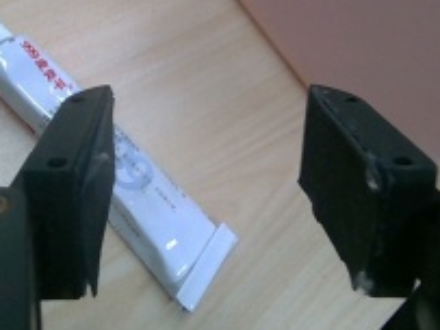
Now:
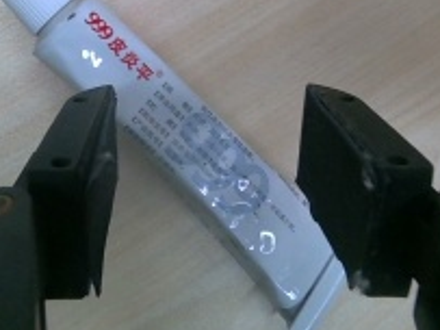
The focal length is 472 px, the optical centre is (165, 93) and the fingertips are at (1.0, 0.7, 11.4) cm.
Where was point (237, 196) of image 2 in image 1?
[127, 176]
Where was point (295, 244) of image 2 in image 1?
[178, 223]
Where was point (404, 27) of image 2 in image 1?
[246, 84]
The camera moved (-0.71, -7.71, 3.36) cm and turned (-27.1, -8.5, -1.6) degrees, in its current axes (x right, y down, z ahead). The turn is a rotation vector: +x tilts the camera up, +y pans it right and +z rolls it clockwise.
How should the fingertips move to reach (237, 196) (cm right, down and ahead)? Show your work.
In image 1: (127, 176)
Lens distortion: small
Corrected for the turn = (127, 176) rotated by (27.1, 8.5, 1.6) degrees = (199, -53)
Disparity in y = -53 - 196 = -249 px
Pixels from centre = -53 - 93 = -146 px
Depth = (focal length * move down - pixels from centre * move ahead) / disparity = (472 * (-7.71) - (-146) * 3.36) / (-249) = (-3639.12 - (-490.56)) / (-249) = -3148.56 / (-249) = 12.6 cm
Right of the camera = (x - centre x) * depth / focal length = (237 - 165) * 12.6 / 472 = 1.9 cm
Down from the camera = (y - centre y) * depth / focal length = (196 - 93) * 12.6 / 472 = 2.7 cm
Offset = (right, down, depth) - fingertips = (1.9, 2.7, 12.6) - (1.0, 0.7, 11.4) = (0.9, 2.0, 1.2) cm
Between the fingers? no
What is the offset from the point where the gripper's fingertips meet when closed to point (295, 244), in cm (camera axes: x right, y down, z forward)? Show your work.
In image 1: (178, 223)
Lens distortion: small
Corrected for the turn = (178, 223) rotated by (27.1, 8.5, 1.6) degrees = (249, -4)
Disparity in y = -4 - 244 = -248 px
Pixels from centre = -4 - 93 = -97 px
Depth = (focal length * move down - pixels from centre * move ahead) / disparity = (472 * (-7.71) - (-97) * 3.36) / (-248) = (-3639.12 - (-325.92)) / (-248) = -3313.2 / (-248) = 13.4 cm
Right of the camera = (x - centre x) * depth / focal length = (295 - 165) * 13.4 / 472 = 3.7 cm
Down from the camera = (y - centre y) * depth / focal length = (244 - 93) * 13.4 / 472 = 4.3 cm
Offset = (right, down, depth) - fingertips = (3.7, 4.3, 13.4) - (1.0, 0.7, 11.4) = (2.7, 3.6, 2.0) cm
Between the fingers? no
